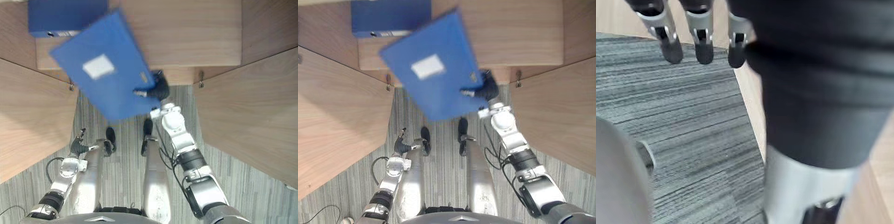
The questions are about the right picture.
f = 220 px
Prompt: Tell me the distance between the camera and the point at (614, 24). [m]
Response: 0.371 meters.

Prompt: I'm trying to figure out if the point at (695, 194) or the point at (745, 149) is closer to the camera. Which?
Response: The point at (695, 194).

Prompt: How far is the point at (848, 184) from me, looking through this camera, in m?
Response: 0.063 meters.

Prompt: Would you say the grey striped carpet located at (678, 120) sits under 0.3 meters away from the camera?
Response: Nope.

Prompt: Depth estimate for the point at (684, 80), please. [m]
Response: 0.523 meters.

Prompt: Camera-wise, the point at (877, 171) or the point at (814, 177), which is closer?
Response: The point at (814, 177).

